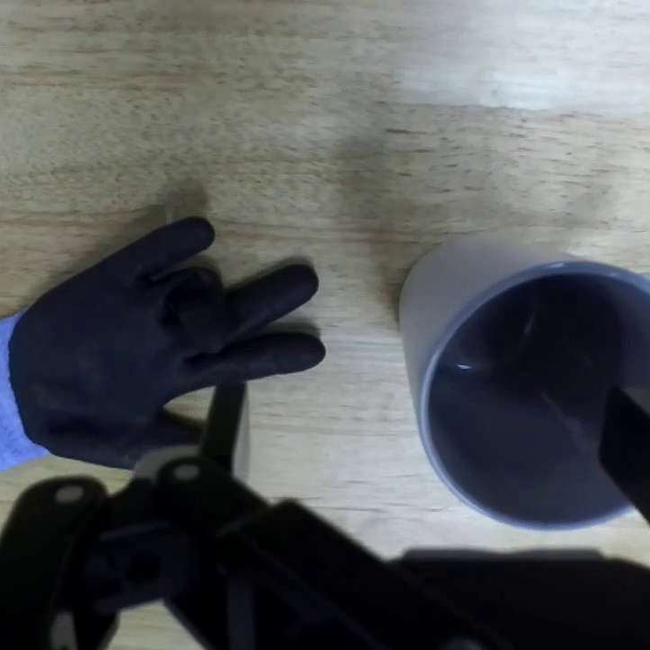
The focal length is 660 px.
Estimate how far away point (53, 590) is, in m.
0.087
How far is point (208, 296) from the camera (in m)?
0.303
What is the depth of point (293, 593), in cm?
8.3
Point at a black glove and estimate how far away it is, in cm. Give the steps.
Pixel: (96, 370)
Opposite edges: (22, 423), (304, 262)
Size in the image = √((304 - 22)² + (423 - 262)²) = 325 px
Real size ≈ 15.9 cm
Depth = focal length × real size / size in the image = 660 × 15.9 / 325 = 32.3 cm
